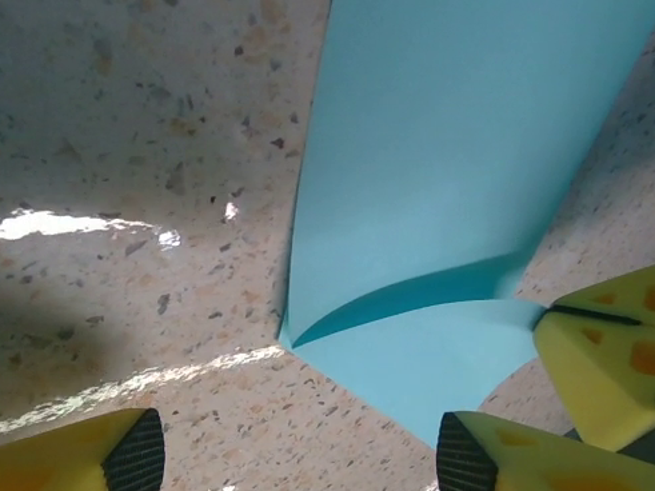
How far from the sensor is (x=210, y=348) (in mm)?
107

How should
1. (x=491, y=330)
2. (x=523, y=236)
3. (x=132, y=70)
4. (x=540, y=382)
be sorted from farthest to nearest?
(x=540, y=382)
(x=491, y=330)
(x=523, y=236)
(x=132, y=70)

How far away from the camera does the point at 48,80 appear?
6.3 cm

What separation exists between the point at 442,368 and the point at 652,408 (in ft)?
0.227

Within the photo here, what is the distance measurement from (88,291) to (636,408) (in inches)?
4.94

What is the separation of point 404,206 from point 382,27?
0.043 meters

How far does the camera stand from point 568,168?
6.53 inches

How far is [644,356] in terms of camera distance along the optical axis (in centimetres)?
14.0

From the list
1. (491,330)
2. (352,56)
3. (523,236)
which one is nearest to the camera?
(352,56)

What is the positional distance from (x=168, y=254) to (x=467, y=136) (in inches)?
2.96

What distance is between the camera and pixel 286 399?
135 millimetres

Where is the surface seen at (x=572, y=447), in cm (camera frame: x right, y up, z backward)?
(3.5, -2.9, -7.6)

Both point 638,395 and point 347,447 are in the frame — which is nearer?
point 638,395

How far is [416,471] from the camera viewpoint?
0.230m

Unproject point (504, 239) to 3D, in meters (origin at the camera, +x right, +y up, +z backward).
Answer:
(0.054, 0.002, -0.163)

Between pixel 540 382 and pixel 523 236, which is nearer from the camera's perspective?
pixel 523 236

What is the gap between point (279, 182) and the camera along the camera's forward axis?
96mm

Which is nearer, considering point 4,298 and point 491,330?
point 4,298

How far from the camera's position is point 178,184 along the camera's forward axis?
8.3 cm

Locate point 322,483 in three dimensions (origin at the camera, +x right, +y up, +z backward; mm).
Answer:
(-2, -81, -176)

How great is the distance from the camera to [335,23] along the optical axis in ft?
0.281

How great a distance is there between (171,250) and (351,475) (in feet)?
0.439

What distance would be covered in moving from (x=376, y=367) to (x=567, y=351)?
0.053m
